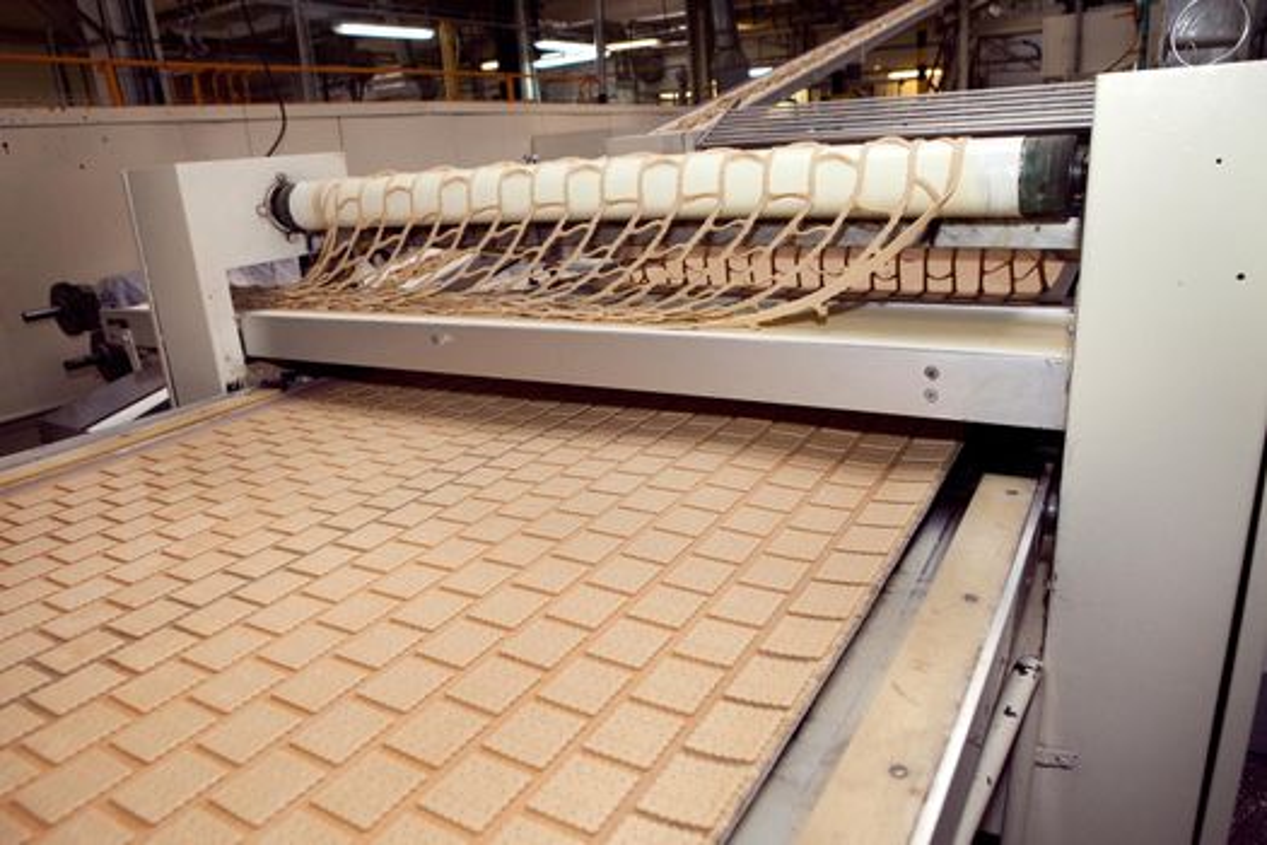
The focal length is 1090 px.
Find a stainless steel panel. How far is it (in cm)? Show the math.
Location: (725, 363)
Edges: (247, 341), (1065, 370)
Size in the image = sqrt((1065 - 247)**2 + (370 - 341)**2) = 819 px
True size ~ 105.5 cm
Depth = focal length * true size / size in the image = 1090 * 105.5 / 819 = 140.4 cm
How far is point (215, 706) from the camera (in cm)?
105.6
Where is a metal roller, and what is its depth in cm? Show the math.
Location: (708, 189)
Edges: (266, 204), (1070, 167)
Size in the image = sqrt((1070 - 266)**2 + (204 - 167)**2) = 805 px
True size ~ 110.6 cm
Depth = focal length * true size / size in the image = 1090 * 110.6 / 805 = 149.8 cm
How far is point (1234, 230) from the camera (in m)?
1.12
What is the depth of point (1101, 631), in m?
1.25
